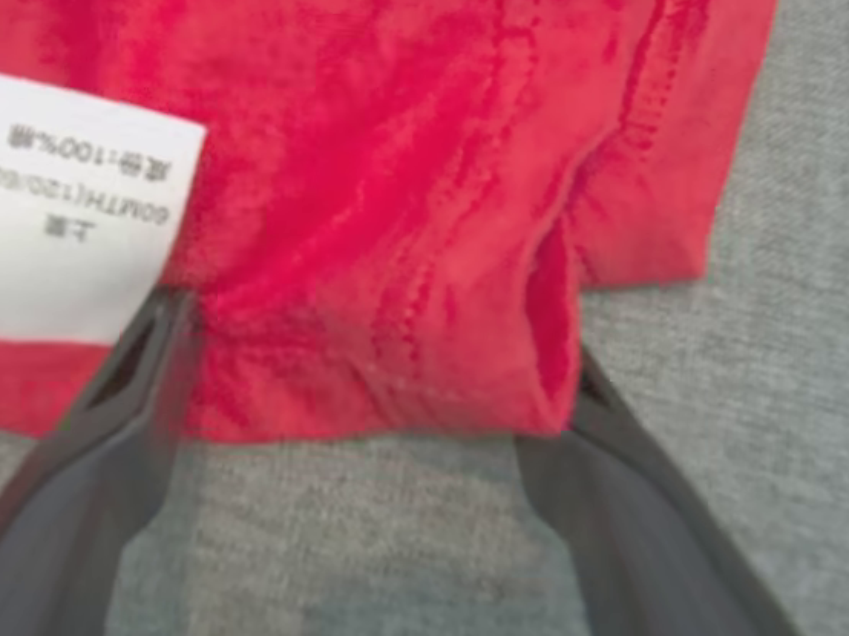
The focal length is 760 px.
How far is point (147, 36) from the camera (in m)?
0.099
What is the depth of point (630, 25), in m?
0.108
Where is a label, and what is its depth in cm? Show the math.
Position in the image: (74, 164)
Edge pixels: (31, 341), (94, 96)
Apparent size = sqrt((94 - 31)^2 + (341 - 96)^2) = 253 px
True size ≈ 3.1 cm
Distance = focal length * true size / apparent size = 760 * 3.1 / 253 = 9.3 cm
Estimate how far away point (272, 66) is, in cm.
9.8
